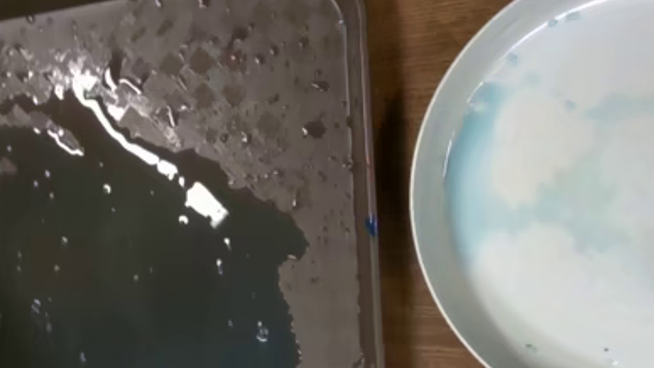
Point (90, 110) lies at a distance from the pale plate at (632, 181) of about two hundred seventy-two millimetres.
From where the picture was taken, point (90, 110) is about three hundred four millimetres away.
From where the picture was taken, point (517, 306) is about two hundred forty-one millimetres away.
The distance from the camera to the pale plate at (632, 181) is two hundred twenty-eight millimetres.
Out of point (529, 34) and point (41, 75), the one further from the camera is point (41, 75).
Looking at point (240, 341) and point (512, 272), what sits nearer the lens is point (512, 272).
